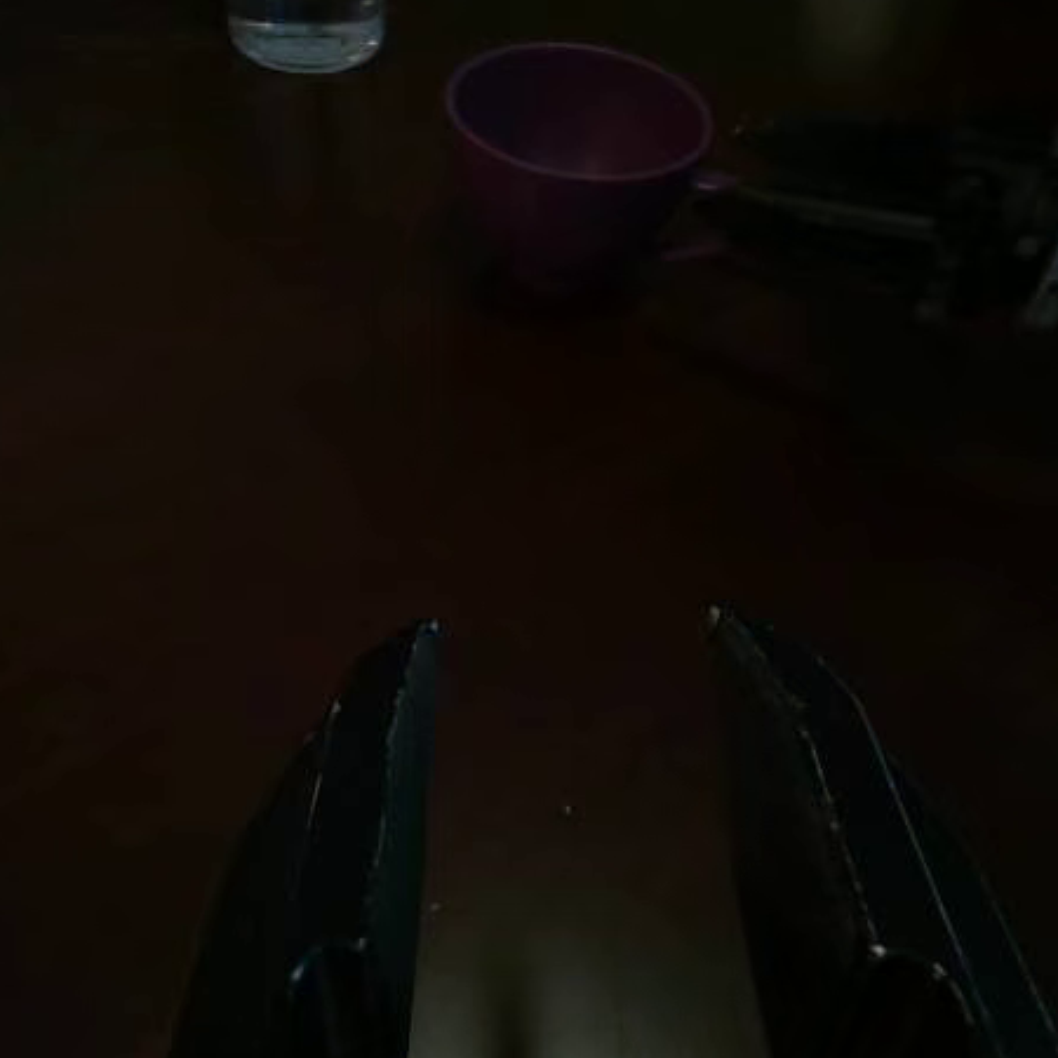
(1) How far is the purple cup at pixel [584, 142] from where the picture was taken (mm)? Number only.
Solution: 379
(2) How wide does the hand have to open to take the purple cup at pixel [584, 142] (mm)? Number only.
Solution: 87
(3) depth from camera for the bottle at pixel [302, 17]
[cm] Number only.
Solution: 44.6
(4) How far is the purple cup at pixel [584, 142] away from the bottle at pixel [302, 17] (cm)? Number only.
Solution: 16.2
